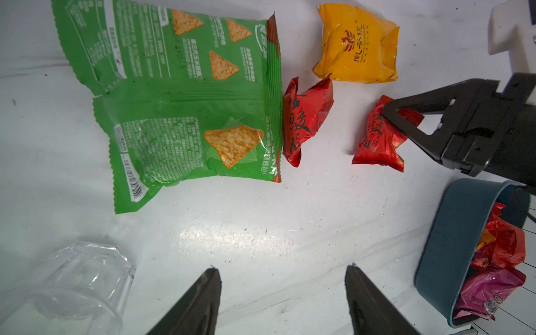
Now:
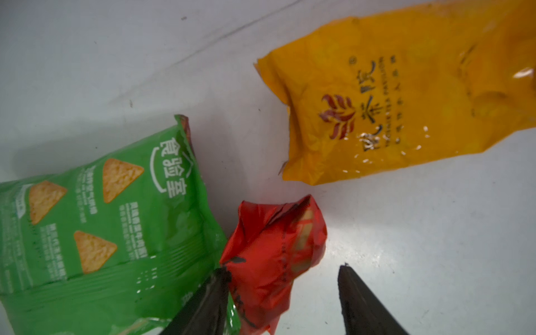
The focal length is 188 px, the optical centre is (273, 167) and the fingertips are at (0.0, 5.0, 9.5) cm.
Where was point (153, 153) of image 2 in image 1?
[255, 27]
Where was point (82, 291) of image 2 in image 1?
[211, 90]
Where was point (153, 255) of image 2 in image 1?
[257, 82]
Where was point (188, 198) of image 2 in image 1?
[266, 64]
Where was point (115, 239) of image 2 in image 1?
[237, 64]
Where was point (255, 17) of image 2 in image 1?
out of view
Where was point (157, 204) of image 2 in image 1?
[259, 55]
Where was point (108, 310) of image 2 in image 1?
[227, 106]
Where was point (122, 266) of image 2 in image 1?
[240, 82]
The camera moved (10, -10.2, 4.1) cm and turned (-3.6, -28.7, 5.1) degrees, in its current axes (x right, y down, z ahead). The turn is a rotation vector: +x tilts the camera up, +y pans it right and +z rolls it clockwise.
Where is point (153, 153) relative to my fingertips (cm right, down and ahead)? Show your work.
Same point in image 1: (255, 27)
Lens distortion: small
Corrected for the turn = (255, 27) rotated by (3.6, 28.7, -5.1) degrees = (340, -5)
Parallax in x = 340 - 153 = 187 px
Pixels from centre = 340 - 273 = 67 px
Depth = (focal length * move right - pixels from centre * move ahead) / parallax = (188 * 10 - 67 * 4.1) / 187 = (1880 - 274.7) / 187 = 1605.3 / 187 = 8.6 cm
Right of the camera = (x - centre x) * depth / focal length = (153 - 273) * 8.6 / 188 = -5.5 cm
Down from the camera = (y - centre y) * depth / focal length = (153 - 167) * 8.6 / 188 = -0.6 cm
Offset = (right, down, depth) - fingertips = (-5.5, -0.6, 8.6) - (0.0, 5.0, 9.5) = (-5.5, -5.6, -0.9) cm
Between the fingers? no
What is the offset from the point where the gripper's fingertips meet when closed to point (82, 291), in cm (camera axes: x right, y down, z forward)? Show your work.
Same point in image 1: (211, 90)
Lens distortion: small
Corrected for the turn = (211, 90) rotated by (3.6, 28.7, -5.1) degrees = (300, 81)
Parallax in x = 300 - 82 = 218 px
Pixels from centre = 300 - 273 = 27 px
Depth = (focal length * move right - pixels from centre * move ahead) / parallax = (188 * 10 - 27 * 4.1) / 218 = (1880 - 110.7) / 218 = 1769.3 / 218 = 8.1 cm
Right of the camera ≈ -8.3 cm
Down from the camera ≈ 5.1 cm
Offset = (right, down, depth) - fingertips = (-8.3, 5.1, 8.1) - (0.0, 5.0, 9.5) = (-8.3, 0.1, -1.4) cm
Between the fingers? no
